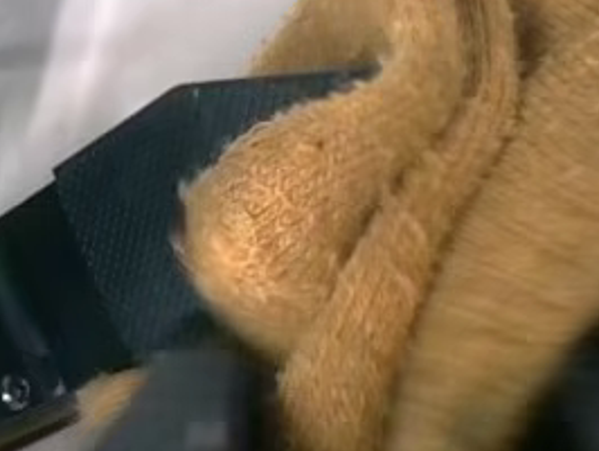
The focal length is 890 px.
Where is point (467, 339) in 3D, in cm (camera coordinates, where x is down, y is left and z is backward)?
(0.9, -1.3, -6.8)

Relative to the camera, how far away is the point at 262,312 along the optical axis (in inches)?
3.03

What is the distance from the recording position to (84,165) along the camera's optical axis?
119mm

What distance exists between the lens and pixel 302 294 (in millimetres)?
75

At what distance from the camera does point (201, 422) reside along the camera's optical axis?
0.07 m

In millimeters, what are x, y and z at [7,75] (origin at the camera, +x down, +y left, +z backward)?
(-37, 72, -219)

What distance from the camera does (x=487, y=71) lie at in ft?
0.26

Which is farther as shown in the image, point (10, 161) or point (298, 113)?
point (10, 161)

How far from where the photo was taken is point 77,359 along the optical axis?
0.13m

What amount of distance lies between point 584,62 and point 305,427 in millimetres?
38

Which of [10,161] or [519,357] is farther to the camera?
[10,161]

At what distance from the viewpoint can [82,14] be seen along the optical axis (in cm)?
20.6

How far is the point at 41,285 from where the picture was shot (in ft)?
0.43

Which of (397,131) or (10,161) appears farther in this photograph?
(10,161)

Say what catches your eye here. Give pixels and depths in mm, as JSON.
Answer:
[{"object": "mustard sock", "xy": [489, 287], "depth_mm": 68}]

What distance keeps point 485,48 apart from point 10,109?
16.3 centimetres

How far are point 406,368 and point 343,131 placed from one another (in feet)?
0.07
